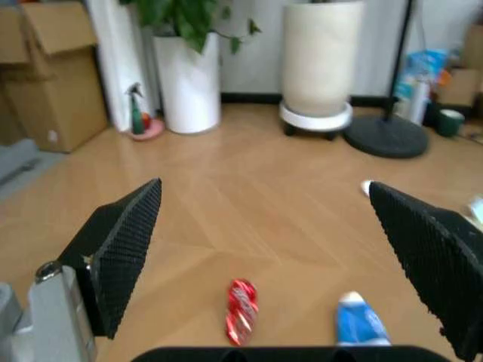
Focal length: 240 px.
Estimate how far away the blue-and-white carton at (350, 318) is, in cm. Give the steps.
Physical span: about 9.7 cm
Endpoints: (335, 318), (379, 318)
Span in pixels = 379 - 335 = 44 px
Depth = focal length * physical span / span in pixels = 240 * 9.7 / 44 = 52.9 cm
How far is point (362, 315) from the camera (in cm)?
55.6
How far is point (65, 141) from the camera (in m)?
1.309
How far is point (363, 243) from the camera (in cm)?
77.8
